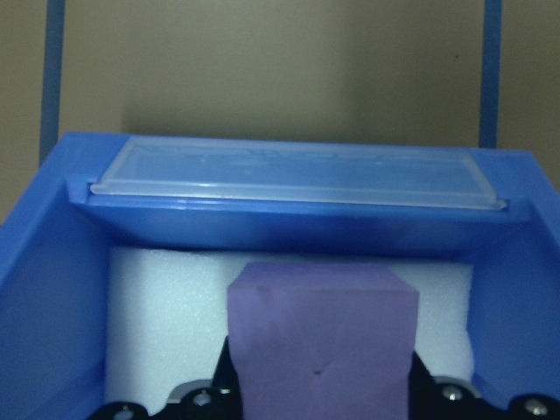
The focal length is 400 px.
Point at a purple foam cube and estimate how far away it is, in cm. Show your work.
Pixel: (324, 332)
Endpoints: (229, 341), (414, 341)
Size in the image = 414 - 229 = 185 px
Physical size ≈ 5.7 cm
Distance from the camera = focal length * physical size / size in the image = 400 * 5.7 / 185 = 12.3 cm
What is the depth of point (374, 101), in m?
0.218
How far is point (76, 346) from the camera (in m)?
0.168
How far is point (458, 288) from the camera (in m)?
0.193
